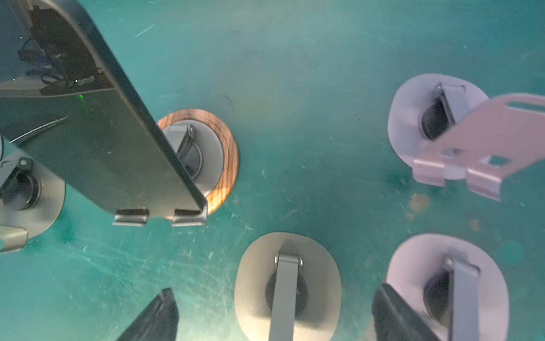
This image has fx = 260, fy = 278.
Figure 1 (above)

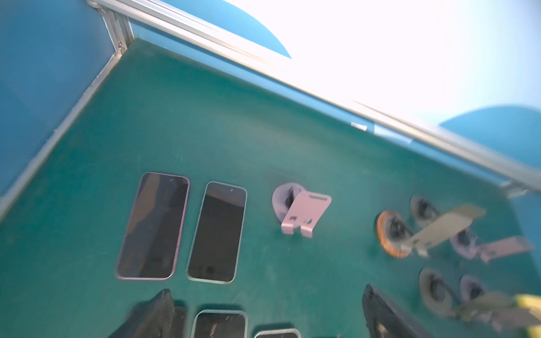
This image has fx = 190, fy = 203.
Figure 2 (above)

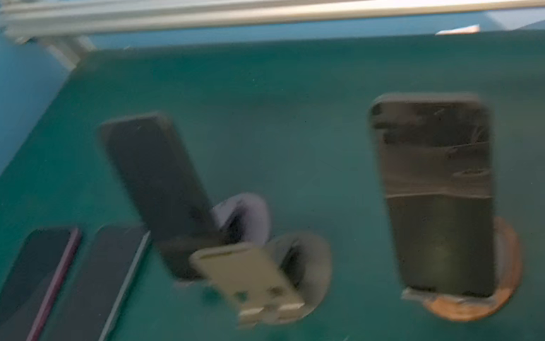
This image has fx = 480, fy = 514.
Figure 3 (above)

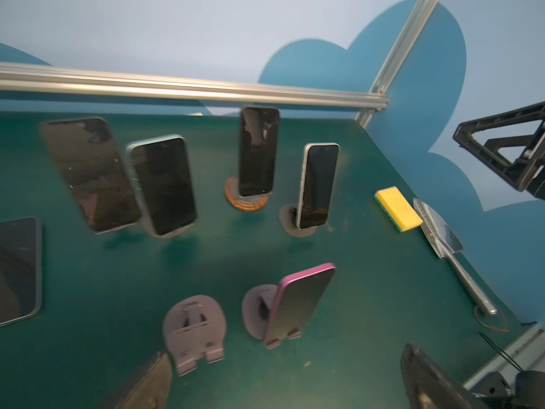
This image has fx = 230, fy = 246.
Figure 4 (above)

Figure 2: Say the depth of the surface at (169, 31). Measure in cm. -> 34.4 centimetres
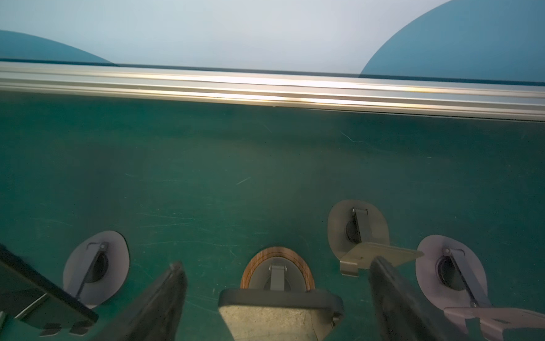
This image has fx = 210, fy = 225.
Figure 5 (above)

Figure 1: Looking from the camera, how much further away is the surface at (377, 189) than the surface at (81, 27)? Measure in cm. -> 14.1 centimetres
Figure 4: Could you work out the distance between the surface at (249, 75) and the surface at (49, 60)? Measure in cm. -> 38.1 centimetres
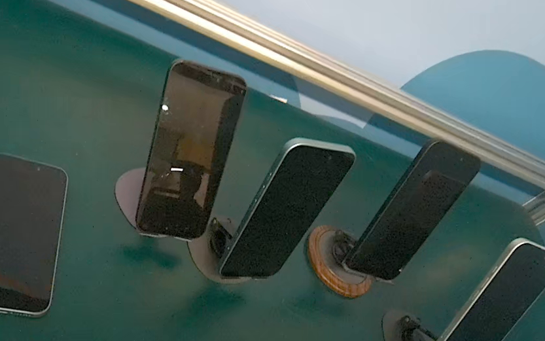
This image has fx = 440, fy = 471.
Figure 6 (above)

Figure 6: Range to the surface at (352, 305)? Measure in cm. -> 51.5 centimetres
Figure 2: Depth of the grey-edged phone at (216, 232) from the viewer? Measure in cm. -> 30.3 centimetres
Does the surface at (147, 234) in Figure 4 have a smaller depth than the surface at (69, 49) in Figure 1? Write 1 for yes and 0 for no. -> 0
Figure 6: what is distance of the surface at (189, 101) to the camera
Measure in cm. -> 37.1 centimetres
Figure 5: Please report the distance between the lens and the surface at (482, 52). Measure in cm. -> 25.1 centimetres
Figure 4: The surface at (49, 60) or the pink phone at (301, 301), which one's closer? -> the pink phone at (301, 301)
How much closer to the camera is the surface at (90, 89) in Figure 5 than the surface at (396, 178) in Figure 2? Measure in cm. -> 18.7 centimetres
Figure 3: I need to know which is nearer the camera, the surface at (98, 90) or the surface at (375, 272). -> the surface at (375, 272)
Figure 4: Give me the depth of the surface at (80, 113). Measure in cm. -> 52.7 centimetres
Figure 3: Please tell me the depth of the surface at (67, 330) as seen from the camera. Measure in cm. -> 53.8 centimetres
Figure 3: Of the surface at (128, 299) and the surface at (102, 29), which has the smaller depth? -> the surface at (128, 299)
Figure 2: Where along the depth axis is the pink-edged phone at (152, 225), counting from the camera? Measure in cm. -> 28.0 centimetres
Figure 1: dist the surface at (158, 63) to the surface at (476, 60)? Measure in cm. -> 29.0 centimetres
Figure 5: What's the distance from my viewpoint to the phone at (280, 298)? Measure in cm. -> 11.7 centimetres
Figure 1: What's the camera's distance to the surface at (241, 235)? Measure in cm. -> 22.2 centimetres
